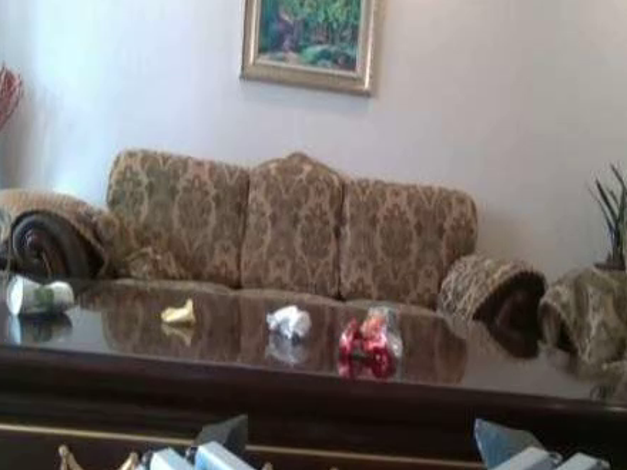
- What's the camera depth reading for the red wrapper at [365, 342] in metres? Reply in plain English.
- The depth is 0.86 m.
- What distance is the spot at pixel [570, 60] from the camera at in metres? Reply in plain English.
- 2.87 m.
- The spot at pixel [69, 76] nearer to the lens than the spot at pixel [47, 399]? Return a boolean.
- false
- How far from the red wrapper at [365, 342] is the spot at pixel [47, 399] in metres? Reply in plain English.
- It's about 0.53 m.
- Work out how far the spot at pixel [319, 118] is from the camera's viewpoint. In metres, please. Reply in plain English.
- 2.87 m or so.
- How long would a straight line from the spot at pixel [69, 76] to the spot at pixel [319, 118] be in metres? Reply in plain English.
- Somewhere around 1.51 m.
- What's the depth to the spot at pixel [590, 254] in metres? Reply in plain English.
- Around 2.79 m.
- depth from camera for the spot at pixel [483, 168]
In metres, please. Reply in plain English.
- Maybe 2.86 m.
